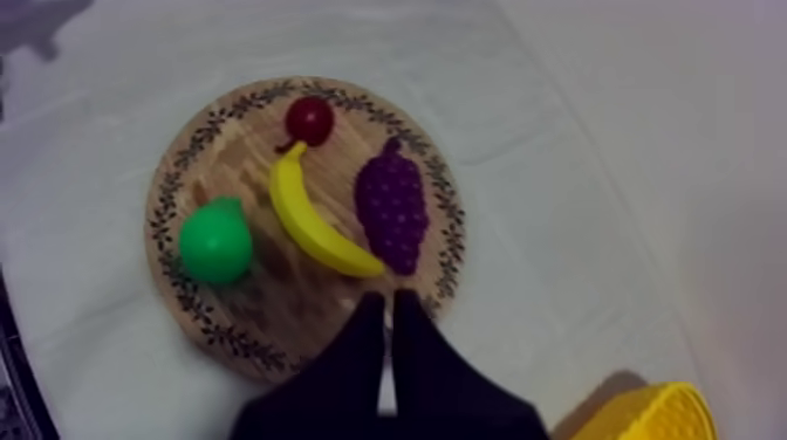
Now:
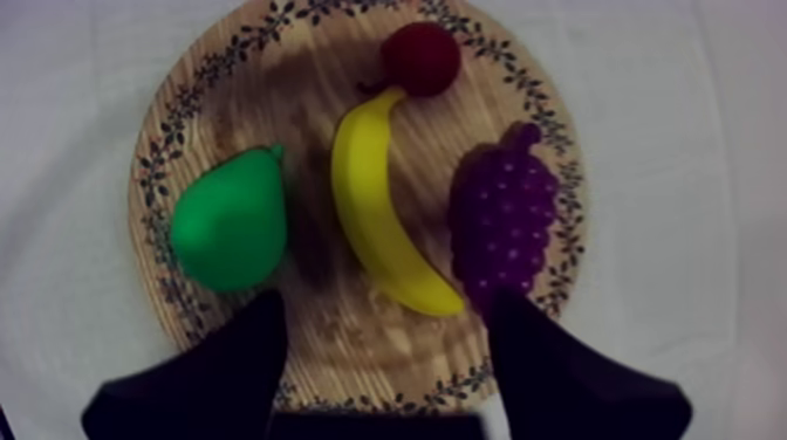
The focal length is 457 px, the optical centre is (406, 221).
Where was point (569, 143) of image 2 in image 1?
[427, 145]
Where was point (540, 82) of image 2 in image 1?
[394, 113]
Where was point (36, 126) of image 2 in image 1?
[71, 219]
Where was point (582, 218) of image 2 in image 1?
[454, 191]
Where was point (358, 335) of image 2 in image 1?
[318, 307]
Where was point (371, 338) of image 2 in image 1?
[328, 308]
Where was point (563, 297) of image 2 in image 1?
[461, 249]
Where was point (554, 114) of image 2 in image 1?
[410, 130]
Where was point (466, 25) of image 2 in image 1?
[335, 93]
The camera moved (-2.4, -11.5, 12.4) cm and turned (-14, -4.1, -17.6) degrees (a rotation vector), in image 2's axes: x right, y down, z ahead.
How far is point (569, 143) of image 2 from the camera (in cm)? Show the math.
Same point in image 1: (427, 145)
Lens distortion: too large to triangulate
Estimated depth ≈ 30.9 cm
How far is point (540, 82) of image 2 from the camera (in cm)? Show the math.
Same point in image 1: (394, 113)
Lens distortion: too large to triangulate
Estimated depth ≈ 30.1 cm
